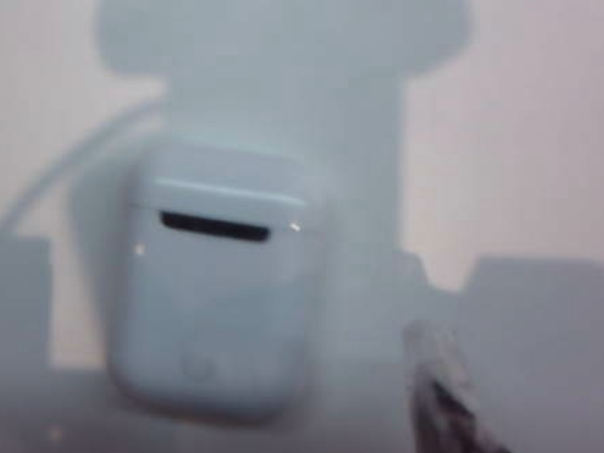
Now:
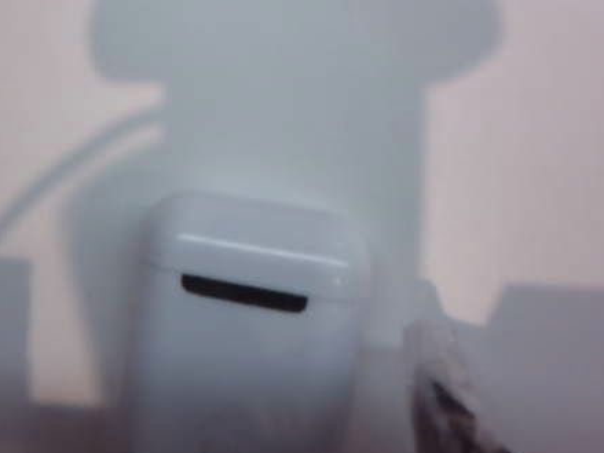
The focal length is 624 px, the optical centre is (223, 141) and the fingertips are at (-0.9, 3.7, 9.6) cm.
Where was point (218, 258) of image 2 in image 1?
[192, 196]
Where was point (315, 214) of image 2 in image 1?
[278, 159]
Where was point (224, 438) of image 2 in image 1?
[201, 353]
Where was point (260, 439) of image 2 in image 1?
[232, 354]
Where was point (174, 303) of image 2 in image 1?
[154, 237]
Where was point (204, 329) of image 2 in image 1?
[181, 259]
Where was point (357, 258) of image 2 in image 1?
[313, 197]
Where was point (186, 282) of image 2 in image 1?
[165, 219]
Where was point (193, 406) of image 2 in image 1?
[173, 327]
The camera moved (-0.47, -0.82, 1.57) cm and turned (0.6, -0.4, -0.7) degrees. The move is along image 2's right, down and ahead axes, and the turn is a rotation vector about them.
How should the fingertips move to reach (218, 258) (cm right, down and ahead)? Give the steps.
In image 1: (192, 196)
Lens distortion: small
Corrected for the turn = (192, 196) rotated by (-0.6, 0.4, 0.7) degrees = (196, 202)
Disparity in y = 202 − 258 = -56 px
Pixels from centre = 202 − 141 = 61 px
Depth = (focal length × move down − pixels from centre × move ahead) ÷ disparity = (624 × (-0.82) − 61 × 1.57) ÷ (-56) = (-511.68 − 95.77) ÷ (-56) = -607.45 ÷ (-56) = 10.8 cm
Right of the camera = (x − centre x) × depth ÷ focal length = (218 − 223) × 10.8 ÷ 624 = -0.1 cm
Down from the camera = (y − centre y) × depth ÷ focal length = (258 − 141) × 10.8 ÷ 624 = 2.0 cm
Offset = (right, down, depth) − fingertips = (-0.1, 2.0, 10.8) − (-0.9, 3.7, 9.6) = (0.8, -1.7, 1.2) cm
Between the fingers? no
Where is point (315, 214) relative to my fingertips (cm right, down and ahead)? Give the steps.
In image 1: (278, 159)
Lens distortion: small
Corrected for the turn = (278, 159) rotated by (-0.6, 0.4, 0.7) degrees = (282, 166)
Disparity in y = 166 − 214 = -48 px
Pixels from centre = 166 − 141 = 25 px
Depth = (focal length × move down − pixels from centre × move ahead) ÷ disparity = (624 × (-0.82) − 25 × 1.57) ÷ (-48) = (-511.68 − 39.25) ÷ (-48) = -550.93 ÷ (-48) = 11.5 cm
Right of the camera = (x − centre x) × depth ÷ focal length = (315 − 223) × 11.5 ÷ 624 = 1.7 cm
Down from the camera = (y − centre y) × depth ÷ focal length = (214 − 141) × 11.5 ÷ 624 = 1.3 cm
Offset = (right, down, depth) − fingertips = (1.7, 1.3, 11.5) − (-0.9, 3.7, 9.6) = (2.6, -2.4, 1.9) cm
Between the fingers? no
